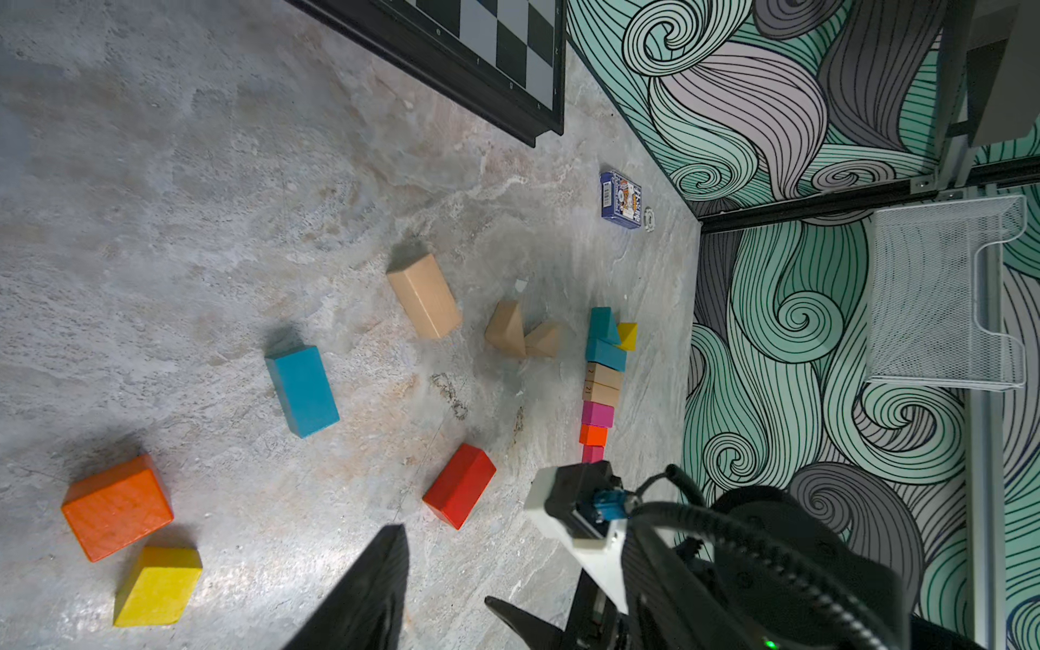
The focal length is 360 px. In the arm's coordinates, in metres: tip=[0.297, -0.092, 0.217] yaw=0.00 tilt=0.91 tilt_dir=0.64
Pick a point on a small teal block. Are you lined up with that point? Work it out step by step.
Small teal block: pixel (298, 371)
Spot straight below the gripper: (298, 424)
Gap right in the image ≈ -0.001 m
Gap up in the image ≈ 0.031 m
Image right, in the arm's axes = (cos(yaw), sin(yaw)) = (cos(0.00), sin(0.00)) = (1.000, 0.000)
Image up, in the arm's axes = (-sin(yaw), cos(yaw)) = (0.000, 1.000)
Move = gap right · image right + gap up · image up = -0.001 · (1.000, 0.000) + 0.031 · (0.000, 1.000) = (-0.001, 0.031) m
Goal = tip + move = (0.297, -0.092) + (-0.001, 0.031) = (0.296, -0.061) m
Length of the move = √((-0.001)² + 0.031²) = 0.031 m
Lined up (within 0.02 m)? 0.031 ≥ 0.02, so no
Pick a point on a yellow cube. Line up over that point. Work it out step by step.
Yellow cube: pixel (153, 597)
Spot straight below the gripper: (298, 424)
Gap right in the image ≈ -0.064 m
Gap up in the image ≈ -0.070 m
Image right, in the arm's axes = (cos(yaw), sin(yaw)) = (cos(0.00), sin(0.00)) = (1.000, 0.000)
Image up, in the arm's axes = (-sin(yaw), cos(yaw)) = (0.000, 1.000)
Move = gap right · image right + gap up · image up = -0.064 · (1.000, 0.000) + (-0.070) · (0.000, 1.000) = (-0.064, -0.070) m
Goal = tip + move = (0.297, -0.092) + (-0.064, -0.070) = (0.233, -0.162) m
Length of the move = √((-0.064)² + (-0.070)²) = 0.095 m
Lined up to begin with (within 0.02 m)? 0.095 ≥ 0.02, so no
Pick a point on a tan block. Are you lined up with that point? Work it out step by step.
Tan block: pixel (420, 287)
Spot straight below the gripper: (298, 424)
Gap right in the image ≈ 0.081 m
Gap up in the image ≈ 0.086 m
Image right, in the arm's axes = (cos(yaw), sin(yaw)) = (cos(0.00), sin(0.00)) = (1.000, 0.000)
Image up, in the arm's axes = (-sin(yaw), cos(yaw)) = (0.000, 1.000)
Move = gap right · image right + gap up · image up = 0.081 · (1.000, 0.000) + 0.086 · (0.000, 1.000) = (0.081, 0.086) m
Goal = tip + move = (0.297, -0.092) + (0.081, 0.086) = (0.378, -0.006) m
Length of the move = √(0.081² + 0.086²) = 0.118 m
Lined up (within 0.02 m)? 0.118 ≥ 0.02, so no
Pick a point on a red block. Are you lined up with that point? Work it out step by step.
Red block: pixel (453, 495)
Spot straight below the gripper: (298, 424)
Gap right in the image ≈ 0.117 m
Gap up in the image ≈ -0.074 m
Image right, in the arm's axes = (cos(yaw), sin(yaw)) = (cos(0.00), sin(0.00)) = (1.000, 0.000)
Image up, in the arm's axes = (-sin(yaw), cos(yaw)) = (0.000, 1.000)
Move = gap right · image right + gap up · image up = 0.117 · (1.000, 0.000) + (-0.074) · (0.000, 1.000) = (0.117, -0.074) m
Goal = tip + move = (0.297, -0.092) + (0.117, -0.074) = (0.414, -0.166) m
Length of the move = √(0.117² + (-0.074)²) = 0.138 m
Lined up (within 0.02 m)? 0.138 ≥ 0.02, so no
